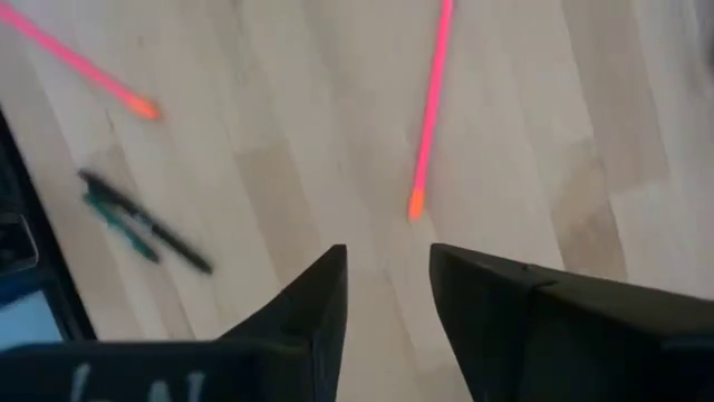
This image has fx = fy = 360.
Q1. what's the forward distance to the pink stick seen at (430,106) from the fingertips along the approach axis
[millimetres] Roughly is fine. Just the number.
A1. 197

Q2. How much up or down, in tool terms, separates the jaws' aim from the pink stick seen at (430,106) in millimetres? Roughly is fine.
A2. 23 up

Q3. To get my fingers lined up with the pink stick seen at (430,106), which way and how far do I move sideways in millimetres? Roughly is fine.
A3. 46 to the right

